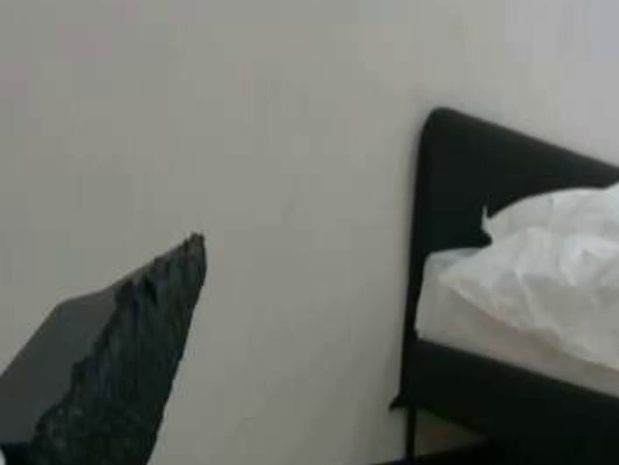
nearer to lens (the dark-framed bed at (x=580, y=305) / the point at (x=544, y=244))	dark-framed bed at (x=580, y=305)
